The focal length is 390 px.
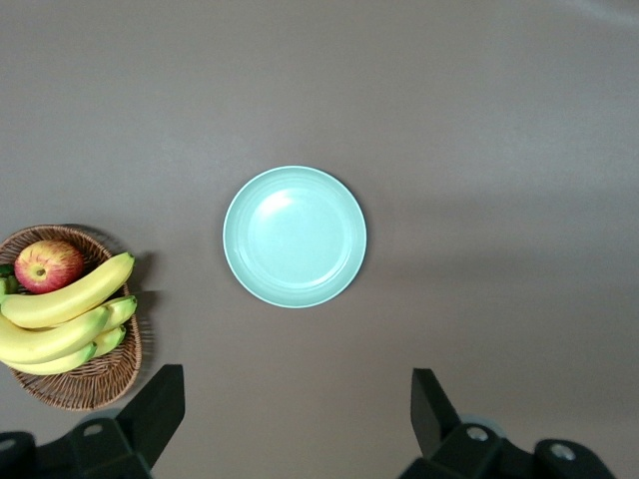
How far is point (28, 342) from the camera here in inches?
18.96

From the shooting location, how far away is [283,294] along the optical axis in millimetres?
559

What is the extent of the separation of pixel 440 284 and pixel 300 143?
0.288 m

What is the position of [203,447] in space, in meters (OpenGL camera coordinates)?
(-0.191, -0.326, -0.614)

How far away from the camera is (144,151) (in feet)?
1.789

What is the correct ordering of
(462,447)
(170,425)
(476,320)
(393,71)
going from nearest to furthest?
(462,447)
(170,425)
(393,71)
(476,320)

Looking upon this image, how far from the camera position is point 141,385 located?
0.601 m

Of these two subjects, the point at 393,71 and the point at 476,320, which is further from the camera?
the point at 476,320

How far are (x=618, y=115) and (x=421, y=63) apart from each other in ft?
0.919

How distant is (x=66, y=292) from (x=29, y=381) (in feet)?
0.636

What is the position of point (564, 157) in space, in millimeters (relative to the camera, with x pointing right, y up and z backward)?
(338, 121, -536)

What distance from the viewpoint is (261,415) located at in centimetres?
60.3

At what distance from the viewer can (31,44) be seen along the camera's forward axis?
525mm

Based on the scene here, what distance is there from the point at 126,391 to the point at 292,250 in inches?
12.70

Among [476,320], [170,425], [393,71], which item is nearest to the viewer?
[170,425]

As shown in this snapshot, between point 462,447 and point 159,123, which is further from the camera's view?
point 159,123

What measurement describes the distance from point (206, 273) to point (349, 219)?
226mm

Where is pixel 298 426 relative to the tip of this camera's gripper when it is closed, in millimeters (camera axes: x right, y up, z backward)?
(-28, -225, -441)

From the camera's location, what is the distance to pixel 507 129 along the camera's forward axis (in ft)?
1.745

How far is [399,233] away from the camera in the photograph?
55.6 centimetres

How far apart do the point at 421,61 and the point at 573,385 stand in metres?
0.532

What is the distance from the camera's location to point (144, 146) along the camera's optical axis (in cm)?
54.4

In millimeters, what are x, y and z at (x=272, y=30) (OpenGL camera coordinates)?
(-68, 288, -519)

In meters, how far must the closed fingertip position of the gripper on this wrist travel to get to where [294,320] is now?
0.419

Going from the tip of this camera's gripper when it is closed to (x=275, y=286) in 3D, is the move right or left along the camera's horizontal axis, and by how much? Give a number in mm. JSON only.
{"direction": "left", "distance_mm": 59}

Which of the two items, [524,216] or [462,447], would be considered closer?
[462,447]

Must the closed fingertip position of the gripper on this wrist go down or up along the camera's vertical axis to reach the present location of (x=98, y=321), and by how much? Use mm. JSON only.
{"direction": "down", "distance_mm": 39}
